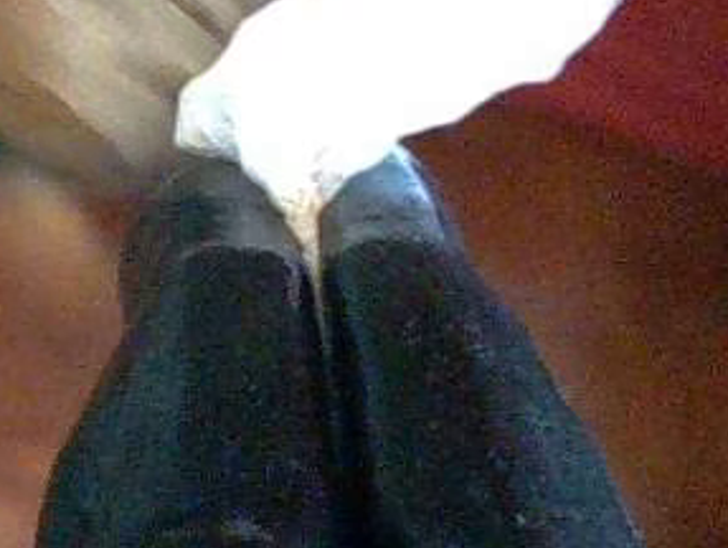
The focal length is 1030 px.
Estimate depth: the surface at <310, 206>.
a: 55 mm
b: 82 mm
b
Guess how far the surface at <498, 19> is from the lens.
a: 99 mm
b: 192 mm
a
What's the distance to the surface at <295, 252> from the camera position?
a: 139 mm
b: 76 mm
b
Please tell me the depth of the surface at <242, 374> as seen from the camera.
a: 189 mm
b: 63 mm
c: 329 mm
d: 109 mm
b
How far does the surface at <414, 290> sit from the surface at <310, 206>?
15 mm
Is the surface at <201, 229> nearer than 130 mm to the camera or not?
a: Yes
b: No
a
